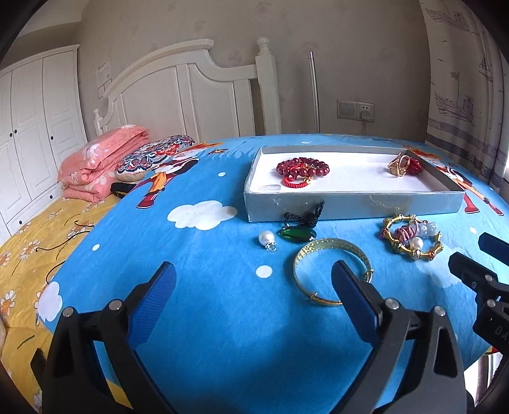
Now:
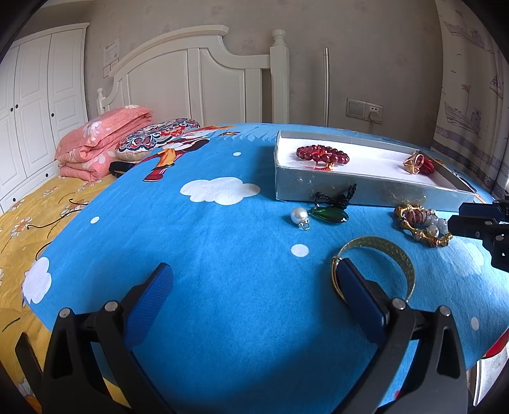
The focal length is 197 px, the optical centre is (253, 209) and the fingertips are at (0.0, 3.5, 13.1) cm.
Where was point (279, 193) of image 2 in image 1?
[251, 216]
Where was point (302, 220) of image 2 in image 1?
[268, 242]
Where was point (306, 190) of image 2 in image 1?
[277, 210]
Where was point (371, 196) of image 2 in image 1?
[344, 210]
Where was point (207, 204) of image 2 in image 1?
[188, 230]
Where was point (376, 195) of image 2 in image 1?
[350, 208]
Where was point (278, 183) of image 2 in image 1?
[249, 208]
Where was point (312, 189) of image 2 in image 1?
[284, 208]
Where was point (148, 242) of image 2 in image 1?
[139, 267]
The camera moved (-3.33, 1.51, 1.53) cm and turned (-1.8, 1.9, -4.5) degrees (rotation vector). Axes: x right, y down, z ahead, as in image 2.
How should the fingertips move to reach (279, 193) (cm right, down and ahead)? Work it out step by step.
Same point in image 1: (251, 216)
Lens distortion: small
Without the rotation = (251, 216) rotated by (1.8, -1.9, 4.5) degrees = (244, 209)
Shift in x = 244 - 279 = -35 px
Pixels from centre = 244 - 253 = -9 px
Depth = (focal length * move right - pixels from centre * move ahead) / shift = (197 * (-3.33) - (-9) * 1.53) / (-35) = (-656.01 - (-13.77)) / (-35) = -642.24 / (-35) = 18.3 cm
Right of the camera = (x - centre x) * depth / focal length = (279 - 253) * 18.3 / 197 = 2.4 cm
Down from the camera = (y - centre y) * depth / focal length = (193 - 209) * 18.3 / 197 = -1.5 cm
From the fingertips = (right, down, depth) - fingertips = (2.4, -1.5, 18.3) - (0.0, 3.5, 13.1) = (2.4, -5.0, 5.2) cm
Would closing now pinch that exact spot? no
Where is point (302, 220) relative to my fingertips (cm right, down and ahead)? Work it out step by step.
Same point in image 1: (268, 242)
Lens distortion: small
Without the rotation = (268, 242) rotated by (1.8, -1.9, 4.5) degrees = (259, 236)
Shift in x = 259 - 302 = -43 px
Pixels from centre = 259 - 253 = 6 px
Depth = (focal length * move right - pixels from centre * move ahead) / shift = (197 * (-3.33) - 6 * 1.53) / (-43) = (-656.01 - 9.18) / (-43) = -665.19 / (-43) = 15.5 cm
Right of the camera = (x - centre x) * depth / focal length = (302 - 253) * 15.5 / 197 = 3.9 cm
Down from the camera = (y - centre y) * depth / focal length = (220 - 209) * 15.5 / 197 = 0.9 cm
From the fingertips = (right, down, depth) - fingertips = (3.9, 0.9, 15.5) - (0.0, 3.5, 13.1) = (3.9, -2.6, 2.4) cm
Would closing now pinch that exact spot? no
